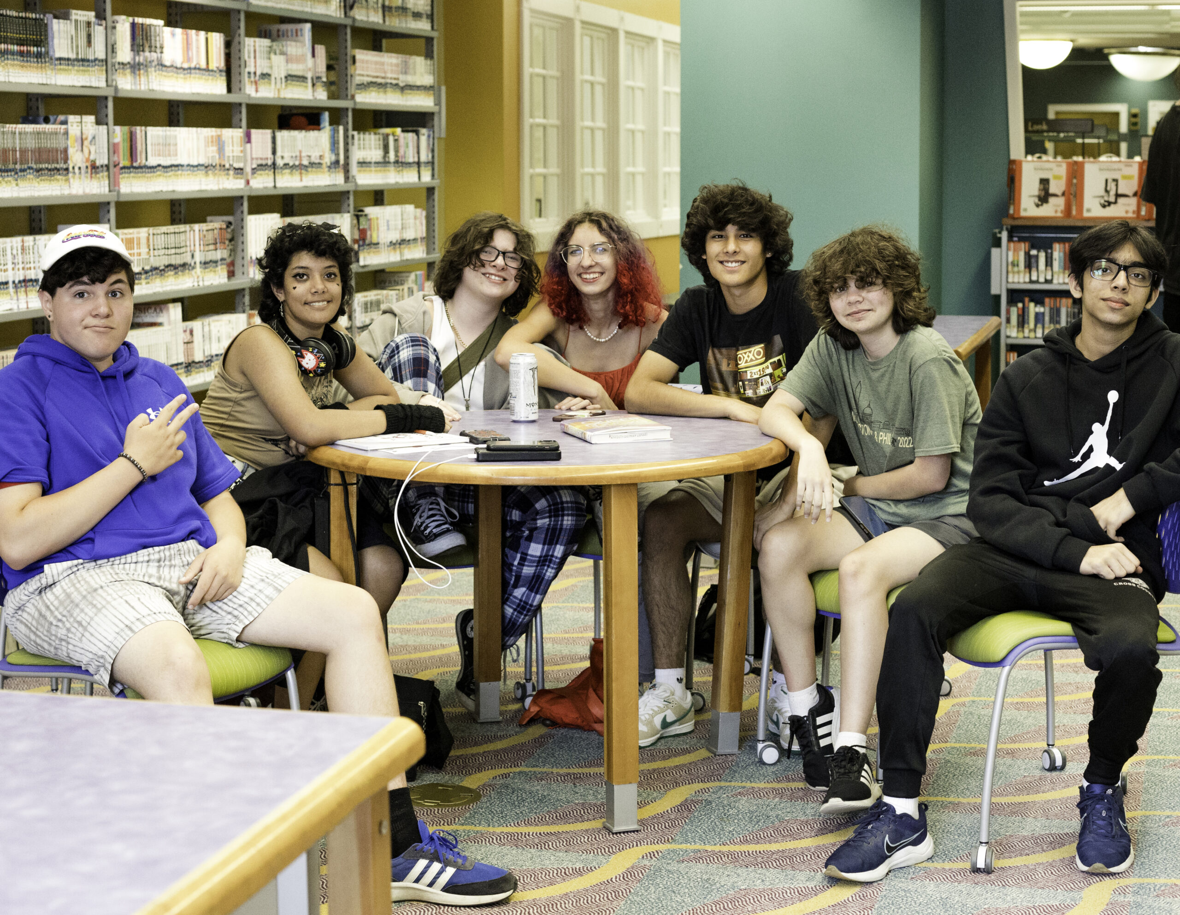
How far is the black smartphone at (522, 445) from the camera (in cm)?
241.4
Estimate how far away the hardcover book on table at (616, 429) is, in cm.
264.6
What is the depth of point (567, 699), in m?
3.004
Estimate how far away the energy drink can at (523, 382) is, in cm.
287.5
